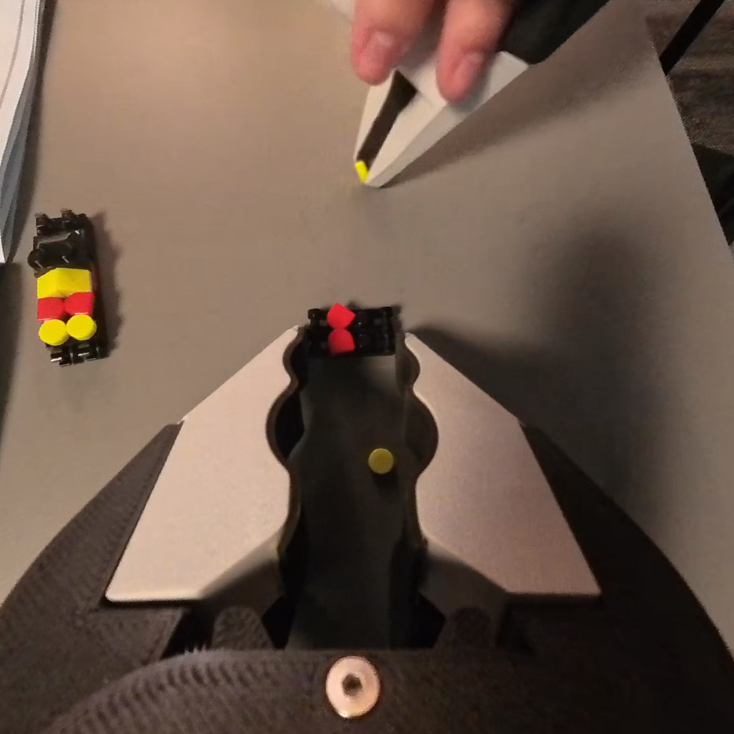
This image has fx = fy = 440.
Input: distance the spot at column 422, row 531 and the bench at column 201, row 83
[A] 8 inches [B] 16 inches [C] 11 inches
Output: A
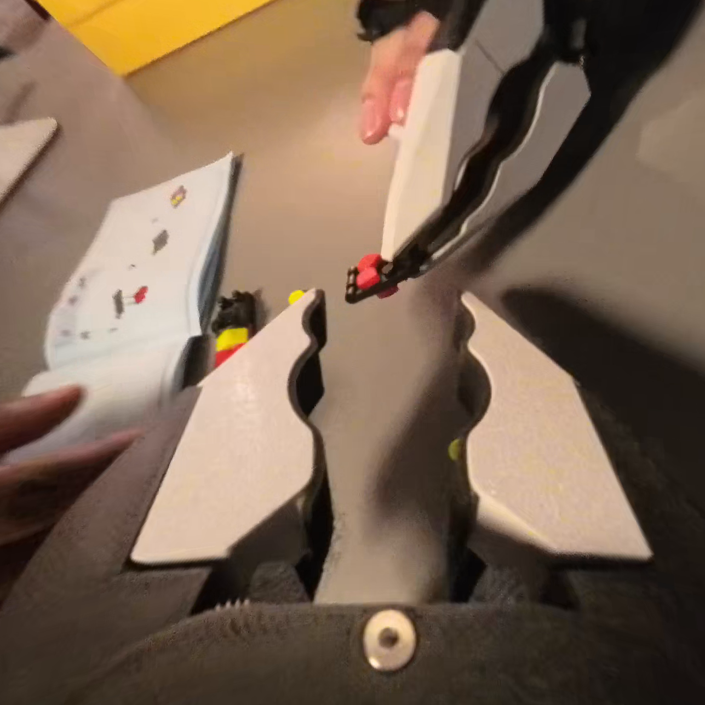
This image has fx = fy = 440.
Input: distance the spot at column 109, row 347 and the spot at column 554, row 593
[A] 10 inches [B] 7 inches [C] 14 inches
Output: A
